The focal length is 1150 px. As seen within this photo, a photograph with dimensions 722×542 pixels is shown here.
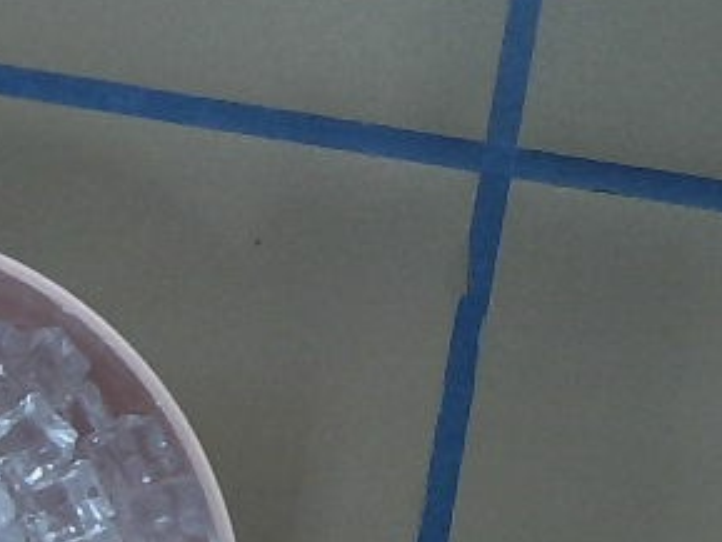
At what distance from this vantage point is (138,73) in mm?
384

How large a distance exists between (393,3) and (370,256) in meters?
0.082

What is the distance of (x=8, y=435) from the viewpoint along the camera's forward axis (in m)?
0.318

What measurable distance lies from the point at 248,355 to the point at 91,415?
0.199 ft

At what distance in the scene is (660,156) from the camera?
372 mm

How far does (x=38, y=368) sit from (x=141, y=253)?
2.50 inches

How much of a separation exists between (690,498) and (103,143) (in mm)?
221

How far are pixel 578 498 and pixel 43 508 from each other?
0.164m

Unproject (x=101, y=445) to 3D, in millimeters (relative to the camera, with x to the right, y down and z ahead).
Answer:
(-74, 50, 329)

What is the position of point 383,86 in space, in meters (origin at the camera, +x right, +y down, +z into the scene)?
(0.007, -0.060, 0.380)

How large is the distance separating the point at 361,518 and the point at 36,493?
103 mm

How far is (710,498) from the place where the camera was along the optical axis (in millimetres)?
360

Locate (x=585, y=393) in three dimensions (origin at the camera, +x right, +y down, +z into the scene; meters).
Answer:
(0.072, 0.039, 0.366)

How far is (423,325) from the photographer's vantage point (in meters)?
0.371

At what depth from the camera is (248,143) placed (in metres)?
0.380

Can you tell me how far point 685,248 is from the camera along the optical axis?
1.211 feet

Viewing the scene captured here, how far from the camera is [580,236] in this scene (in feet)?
1.218

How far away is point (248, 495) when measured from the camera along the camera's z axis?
0.368 meters
